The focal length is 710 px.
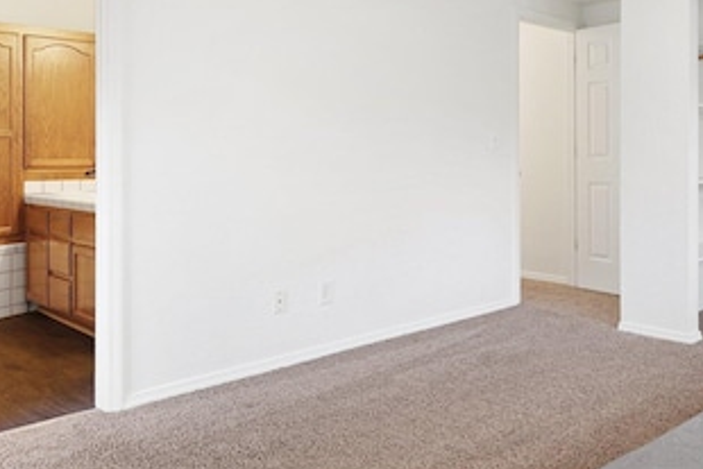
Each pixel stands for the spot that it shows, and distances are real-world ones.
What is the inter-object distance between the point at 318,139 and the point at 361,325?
1092 mm

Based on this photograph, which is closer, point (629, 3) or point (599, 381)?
point (599, 381)

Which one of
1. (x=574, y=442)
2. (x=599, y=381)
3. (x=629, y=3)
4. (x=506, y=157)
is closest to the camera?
(x=574, y=442)

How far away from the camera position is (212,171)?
3.52 m

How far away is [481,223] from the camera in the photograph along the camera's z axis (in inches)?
186

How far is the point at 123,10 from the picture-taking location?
320 cm

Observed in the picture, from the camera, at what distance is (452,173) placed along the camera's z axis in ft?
14.8

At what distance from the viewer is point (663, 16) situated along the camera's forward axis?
12.3 feet

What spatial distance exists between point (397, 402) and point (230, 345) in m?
0.92

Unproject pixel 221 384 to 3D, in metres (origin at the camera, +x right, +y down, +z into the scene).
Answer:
(-0.59, 0.70, 3.63)

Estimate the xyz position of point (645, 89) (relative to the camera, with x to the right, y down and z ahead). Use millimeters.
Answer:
(1737, -855, 3902)

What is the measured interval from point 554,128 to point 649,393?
3.03m

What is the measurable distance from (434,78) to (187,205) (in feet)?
5.76

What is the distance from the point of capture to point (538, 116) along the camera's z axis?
5.81m

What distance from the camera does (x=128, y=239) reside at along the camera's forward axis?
131 inches

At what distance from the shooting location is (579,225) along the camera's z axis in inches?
217

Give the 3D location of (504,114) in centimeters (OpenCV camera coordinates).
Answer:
(107, -84, 477)

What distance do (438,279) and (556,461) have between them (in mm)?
2054

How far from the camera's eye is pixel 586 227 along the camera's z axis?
5.46 meters

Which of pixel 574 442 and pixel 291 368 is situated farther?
pixel 291 368

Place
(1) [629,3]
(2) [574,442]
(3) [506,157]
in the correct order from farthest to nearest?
(3) [506,157] → (1) [629,3] → (2) [574,442]

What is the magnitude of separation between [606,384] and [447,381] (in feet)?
2.49
